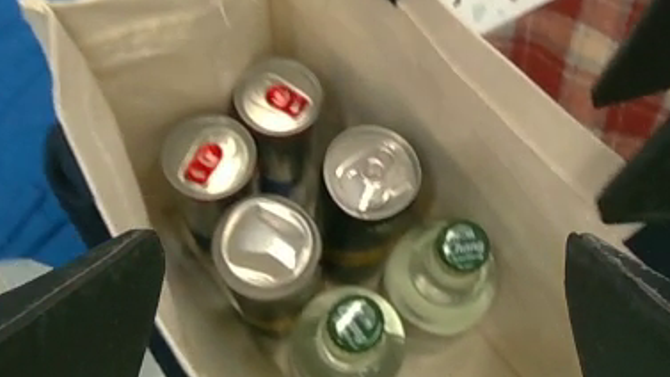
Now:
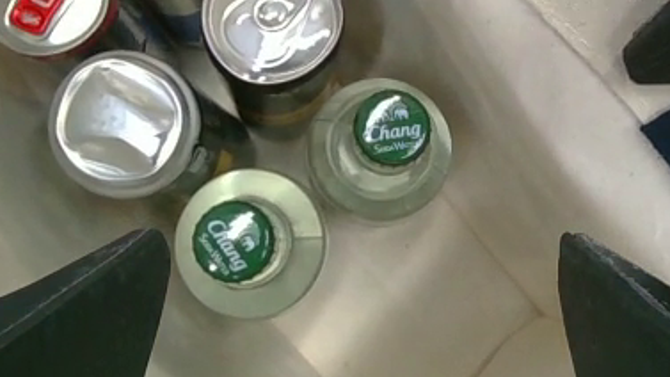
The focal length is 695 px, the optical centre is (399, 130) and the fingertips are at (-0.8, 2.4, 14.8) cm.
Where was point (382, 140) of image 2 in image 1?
[457, 252]
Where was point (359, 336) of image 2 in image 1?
out of view
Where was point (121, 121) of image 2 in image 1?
[270, 242]
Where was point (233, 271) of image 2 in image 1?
[356, 343]
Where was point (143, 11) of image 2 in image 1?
[258, 176]
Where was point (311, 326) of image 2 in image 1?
out of view
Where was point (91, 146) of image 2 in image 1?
[247, 260]
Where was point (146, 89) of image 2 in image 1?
[286, 221]
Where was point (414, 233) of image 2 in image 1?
[456, 363]
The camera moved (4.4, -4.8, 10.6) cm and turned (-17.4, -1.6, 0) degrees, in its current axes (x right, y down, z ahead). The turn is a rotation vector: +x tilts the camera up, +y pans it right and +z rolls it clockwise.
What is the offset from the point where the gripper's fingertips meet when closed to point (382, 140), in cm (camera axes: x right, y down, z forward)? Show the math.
In image 1: (457, 252)
Lens distortion: small
Without the rotation = (457, 252) rotated by (17.4, 1.6, 0) degrees = (476, 39)
Disparity in y = 39 - 140 = -101 px
Pixels from centre = 39 - 130 = -91 px
Depth = (focal length · move down - pixels from centre · move ahead) / disparity = (695 · (-4.8) - (-91) · 10.6) / (-101) = (-3336 - (-964.6)) / (-101) = -2371.4 / (-101) = 23.5 cm
Right of the camera = (x - centre x) · depth / focal length = (382 - 399) · 23.5 / 695 = -0.6 cm
Down from the camera = (y - centre y) · depth / focal length = (140 - 130) · 23.5 / 695 = 0.3 cm
From the fingertips = (right, down, depth) - fingertips = (-0.6, 0.3, 23.5) - (-0.8, 2.4, 14.8) = (0.2, -2.1, 8.7) cm
Between the fingers? no
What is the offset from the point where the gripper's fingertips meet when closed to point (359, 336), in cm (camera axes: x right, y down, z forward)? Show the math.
In image 1: out of view, so can't triangulate
Estimated depth ≈ 38.9 cm
Right of the camera = (x - centre x) · depth / focal length = (359 - 399) · 38.9 / 695 = -2.2 cm
Down from the camera = (y - centre y) · depth / focal length = (336 - 130) · 38.9 / 695 = 11.5 cm
From the fingertips = (right, down, depth) - fingertips = (-2.2, 11.5, 38.9) - (-0.8, 2.4, 14.8) = (-1.4, 9.1, 24.1) cm
Between the fingers? no
